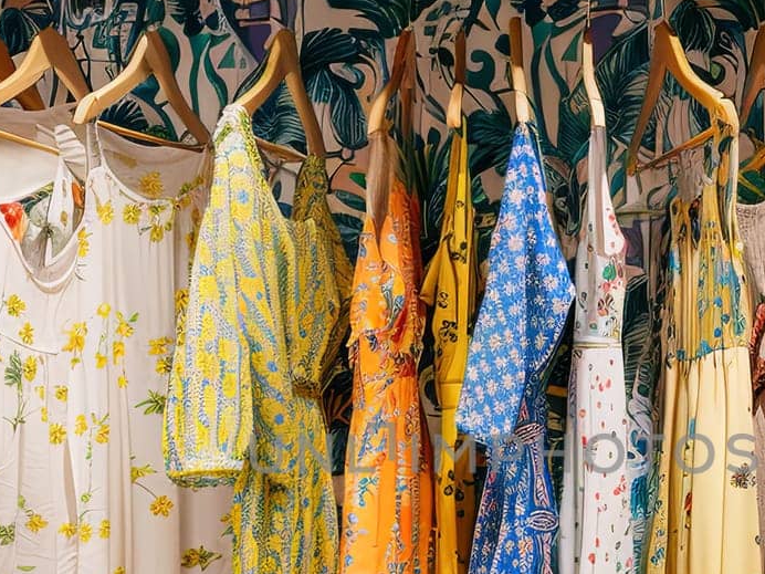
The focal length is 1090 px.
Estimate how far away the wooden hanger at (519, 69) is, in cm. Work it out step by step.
Endpoints: (517, 15), (523, 124)
True size ≈ 13.5 cm
Size in pixels = √((523 - 517)² + (124 - 15)²) = 109 px
Distance from the camera = focal length · true size / size in pixels = 1090 · 13.5 / 109 = 135.0 cm
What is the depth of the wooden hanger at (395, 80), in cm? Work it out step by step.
Endpoints: (404, 29), (386, 132)
True size ≈ 13.5 cm
Size in pixels = √((404 - 386)² + (132 - 29)²) = 105 px
Distance from the camera = focal length · true size / size in pixels = 1090 · 13.5 / 105 = 140.1 cm
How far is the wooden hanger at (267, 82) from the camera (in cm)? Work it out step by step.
Endpoints: (279, 28), (314, 157)
True size ≈ 17.2 cm
Size in pixels = √((314 - 279)² + (157 - 28)²) = 134 px
Distance from the camera = focal length · true size / size in pixels = 1090 · 17.2 / 134 = 139.9 cm
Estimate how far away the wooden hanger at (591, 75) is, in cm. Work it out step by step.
Endpoints: (585, 29), (603, 129)
True size ≈ 12.1 cm
Size in pixels = √((603 - 585)² + (129 - 29)²) = 102 px
Distance from the camera = focal length · true size / size in pixels = 1090 · 12.1 / 102 = 129.3 cm
